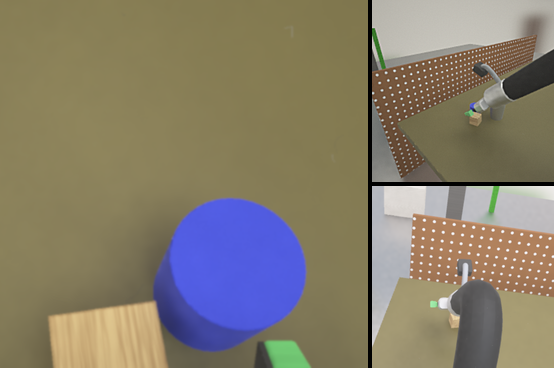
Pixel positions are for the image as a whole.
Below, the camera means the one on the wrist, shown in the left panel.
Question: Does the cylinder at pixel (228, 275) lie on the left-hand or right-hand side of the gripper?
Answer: Right.

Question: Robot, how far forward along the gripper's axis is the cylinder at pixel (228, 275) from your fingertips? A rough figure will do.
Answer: 0.04 meters.

